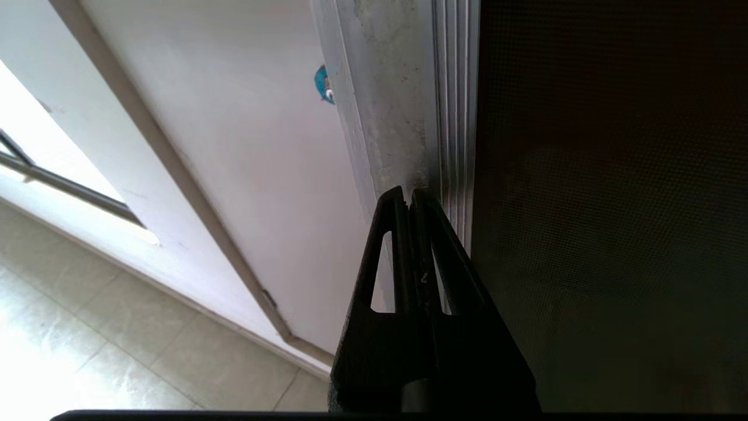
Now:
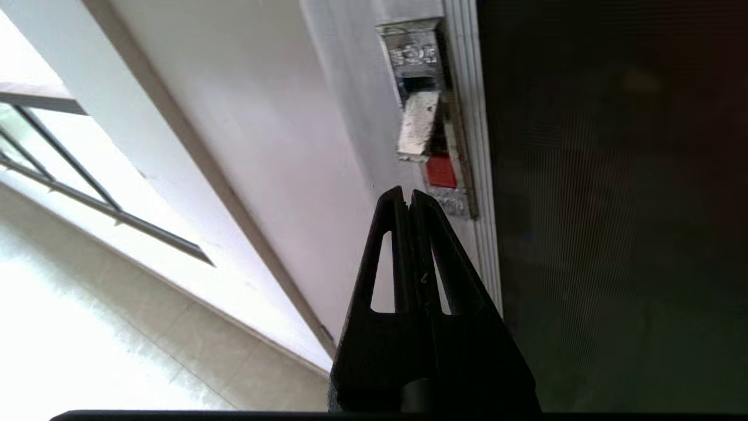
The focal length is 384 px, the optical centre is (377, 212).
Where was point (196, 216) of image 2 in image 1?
[117, 161]
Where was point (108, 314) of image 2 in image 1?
[17, 285]
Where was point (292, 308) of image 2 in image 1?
[231, 270]
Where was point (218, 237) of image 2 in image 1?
[145, 188]
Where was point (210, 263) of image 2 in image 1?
[140, 224]
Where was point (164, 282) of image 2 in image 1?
[88, 250]
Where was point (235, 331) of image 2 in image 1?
[169, 302]
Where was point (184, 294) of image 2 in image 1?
[112, 263]
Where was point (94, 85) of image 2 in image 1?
out of view
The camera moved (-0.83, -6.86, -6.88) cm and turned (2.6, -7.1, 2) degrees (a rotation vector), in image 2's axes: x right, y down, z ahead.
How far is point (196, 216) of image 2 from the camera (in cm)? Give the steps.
Same point in image 1: (117, 161)
Lens distortion: small
Without the rotation = (117, 161) rotated by (-2.6, 7.1, -2) degrees = (181, 189)
Disparity in y = 189 - 216 = -27 px
Pixels from centre = 189 - 212 = -23 px
Depth = (focal length * move down - pixels from centre * move ahead) / disparity = (384 * (-6.86) - (-23) * (-6.88)) / (-27) = (-2634.24 - 158.24) / (-27) = -2792.48 / (-27) = 103.4 cm
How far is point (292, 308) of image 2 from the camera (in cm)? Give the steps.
Same point in image 1: (231, 270)
Lens distortion: small
Without the rotation = (231, 270) rotated by (-2.6, 7.1, -2) degrees = (285, 290)
Disparity in y = 290 - 308 = -18 px
Pixels from centre = 290 - 212 = 78 px
Depth = (focal length * move down - pixels from centre * move ahead) / disparity = (384 * (-6.86) - 78 * (-6.88)) / (-18) = (-2634.24 - (-536.64)) / (-18) = -2097.6 / (-18) = 116.5 cm
